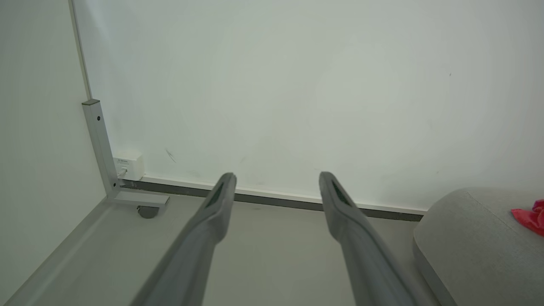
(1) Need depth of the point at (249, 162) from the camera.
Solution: Maybe 76.2 centimetres.
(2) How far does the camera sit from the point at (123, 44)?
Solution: Close to 57.1 centimetres.
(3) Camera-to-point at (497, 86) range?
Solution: Its depth is about 62.7 centimetres.
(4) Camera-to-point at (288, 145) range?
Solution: Somewhere near 72.9 centimetres.
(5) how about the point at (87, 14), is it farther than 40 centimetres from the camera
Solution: Yes.
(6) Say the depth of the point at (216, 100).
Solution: 65.2 centimetres.
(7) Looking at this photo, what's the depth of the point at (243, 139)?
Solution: The point at (243, 139) sits about 71.6 centimetres away.
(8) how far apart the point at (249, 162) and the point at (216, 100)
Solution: Estimated: 24.4 centimetres.
